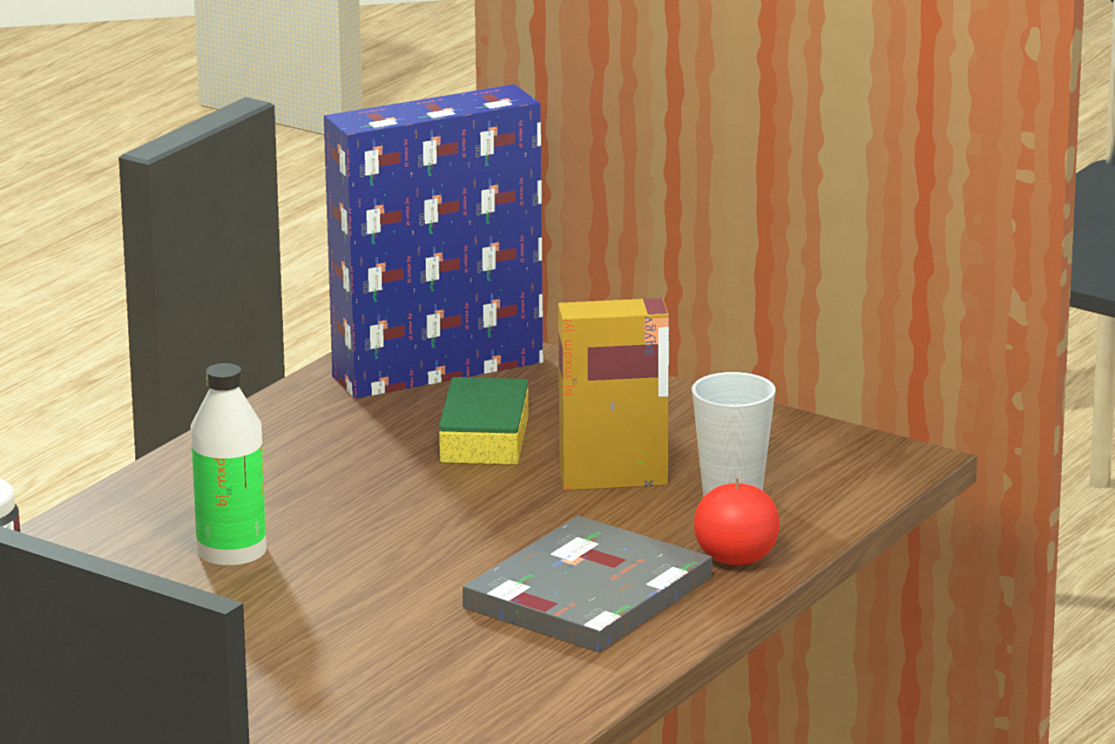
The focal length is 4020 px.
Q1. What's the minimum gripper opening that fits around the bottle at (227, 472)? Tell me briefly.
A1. Somewhere near 0.2 feet.

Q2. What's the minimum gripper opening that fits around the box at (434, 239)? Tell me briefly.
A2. Somewhere near 0.7 feet.

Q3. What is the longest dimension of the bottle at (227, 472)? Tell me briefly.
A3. My estimate is 0.6 feet.

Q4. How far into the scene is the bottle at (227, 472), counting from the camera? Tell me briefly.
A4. It's about 11.5 feet away.

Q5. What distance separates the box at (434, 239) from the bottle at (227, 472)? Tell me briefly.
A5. approx 1.4 feet

